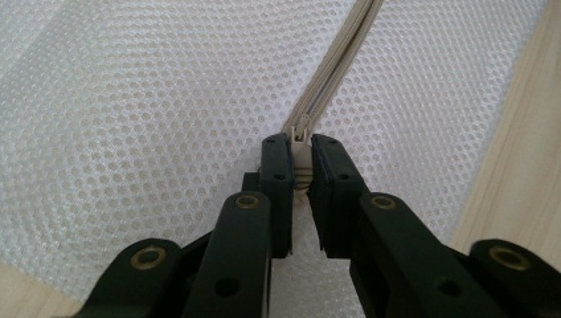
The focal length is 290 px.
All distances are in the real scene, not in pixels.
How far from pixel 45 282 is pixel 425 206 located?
0.156 meters

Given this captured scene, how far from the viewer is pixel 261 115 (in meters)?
0.127

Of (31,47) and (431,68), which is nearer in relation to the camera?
(31,47)

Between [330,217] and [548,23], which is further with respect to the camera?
[548,23]

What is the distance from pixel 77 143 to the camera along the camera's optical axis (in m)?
0.116

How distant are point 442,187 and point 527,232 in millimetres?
45

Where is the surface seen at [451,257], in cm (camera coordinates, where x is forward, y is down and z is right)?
(5.5, 1.9, 3.3)

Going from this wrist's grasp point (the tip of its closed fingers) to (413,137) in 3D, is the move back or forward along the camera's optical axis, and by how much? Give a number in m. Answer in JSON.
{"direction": "forward", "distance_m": 0.023}

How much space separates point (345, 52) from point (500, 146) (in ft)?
0.291

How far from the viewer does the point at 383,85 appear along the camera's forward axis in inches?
5.40

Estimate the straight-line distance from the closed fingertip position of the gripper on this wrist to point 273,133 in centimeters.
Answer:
1.9

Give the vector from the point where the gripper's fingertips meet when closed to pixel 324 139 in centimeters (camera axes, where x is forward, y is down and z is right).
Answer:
(-1.0, -0.9, 0.6)

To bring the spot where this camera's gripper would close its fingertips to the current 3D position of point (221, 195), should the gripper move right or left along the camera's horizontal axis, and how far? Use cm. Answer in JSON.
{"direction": "left", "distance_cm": 3.4}

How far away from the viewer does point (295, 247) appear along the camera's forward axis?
120mm

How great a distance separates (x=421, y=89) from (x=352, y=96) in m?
0.036

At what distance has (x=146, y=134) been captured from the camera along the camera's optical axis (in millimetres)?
120

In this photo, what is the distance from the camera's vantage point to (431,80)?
14.2cm

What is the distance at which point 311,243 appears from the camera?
4.74 inches

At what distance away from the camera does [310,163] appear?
0.335ft

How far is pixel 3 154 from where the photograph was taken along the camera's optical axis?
11.2 cm

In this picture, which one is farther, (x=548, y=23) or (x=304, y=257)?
(x=548, y=23)

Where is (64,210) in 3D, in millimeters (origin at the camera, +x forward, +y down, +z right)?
(110, 20, -84)

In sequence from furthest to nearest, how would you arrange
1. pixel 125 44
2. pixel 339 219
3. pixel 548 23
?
pixel 548 23, pixel 125 44, pixel 339 219

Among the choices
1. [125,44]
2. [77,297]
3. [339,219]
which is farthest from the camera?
[125,44]

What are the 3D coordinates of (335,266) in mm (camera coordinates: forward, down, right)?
(120, 45, 23)

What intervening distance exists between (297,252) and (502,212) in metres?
0.098
